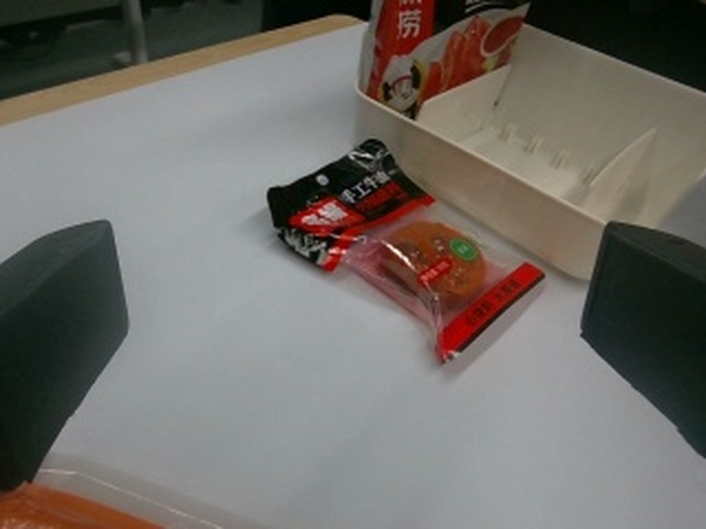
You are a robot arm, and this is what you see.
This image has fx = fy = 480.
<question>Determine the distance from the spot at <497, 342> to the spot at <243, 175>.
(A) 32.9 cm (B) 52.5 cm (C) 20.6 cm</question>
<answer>C</answer>
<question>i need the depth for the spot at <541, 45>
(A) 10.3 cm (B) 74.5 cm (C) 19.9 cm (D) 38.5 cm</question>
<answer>D</answer>
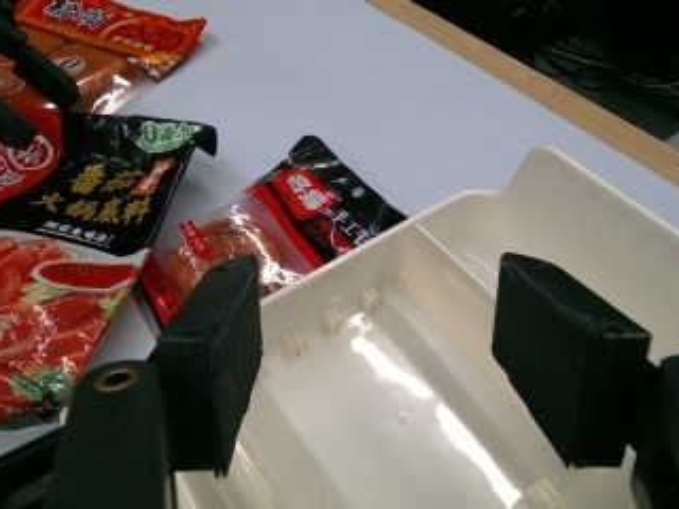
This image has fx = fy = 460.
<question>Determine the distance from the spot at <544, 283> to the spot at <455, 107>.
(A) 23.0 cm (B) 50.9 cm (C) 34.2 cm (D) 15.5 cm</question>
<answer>C</answer>
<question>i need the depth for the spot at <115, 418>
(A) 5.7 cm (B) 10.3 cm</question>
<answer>A</answer>
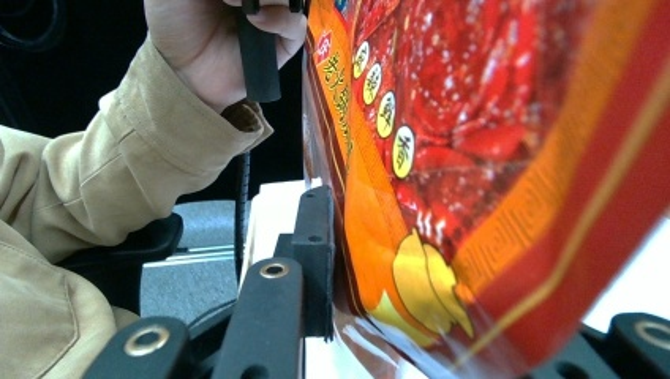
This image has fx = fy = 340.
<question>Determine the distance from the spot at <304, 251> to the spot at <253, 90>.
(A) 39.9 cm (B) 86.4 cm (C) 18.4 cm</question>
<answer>C</answer>
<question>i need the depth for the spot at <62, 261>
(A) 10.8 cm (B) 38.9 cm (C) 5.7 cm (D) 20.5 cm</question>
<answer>B</answer>
